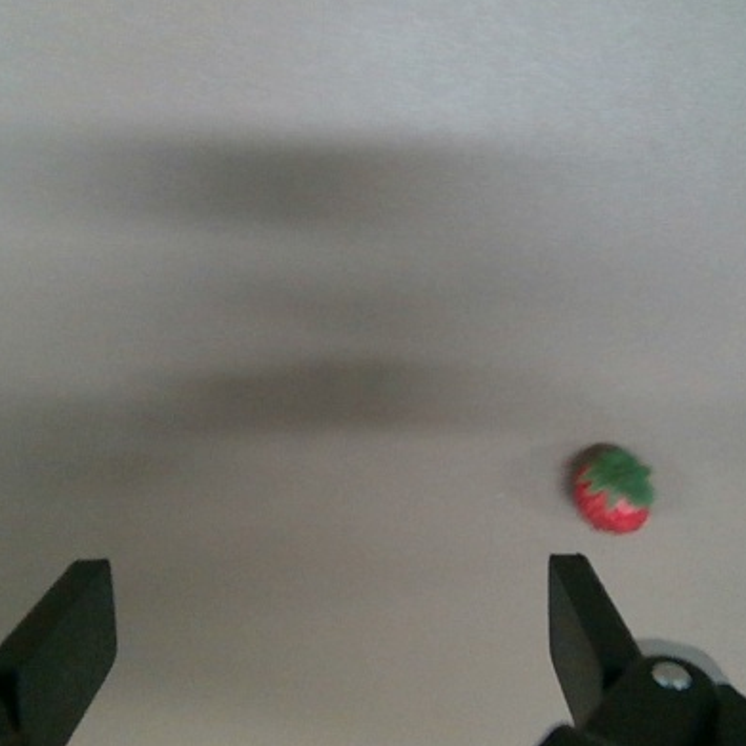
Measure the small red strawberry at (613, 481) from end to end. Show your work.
True size ≈ 3.4 cm
Endpoints: (613, 445), (613, 531)
Apparent size = 531 - 445 = 86 px
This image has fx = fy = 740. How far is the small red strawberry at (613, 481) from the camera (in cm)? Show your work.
Depth = focal length · true size / apparent size = 740 · 3.4 / 86 = 29.3 cm
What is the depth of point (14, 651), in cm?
11.4
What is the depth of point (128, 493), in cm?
32.5
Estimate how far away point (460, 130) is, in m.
0.28
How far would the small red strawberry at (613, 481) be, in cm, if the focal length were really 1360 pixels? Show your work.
Depth = focal length · true size / apparent size = 1360 · 3.4 / 86 = 53.8 cm
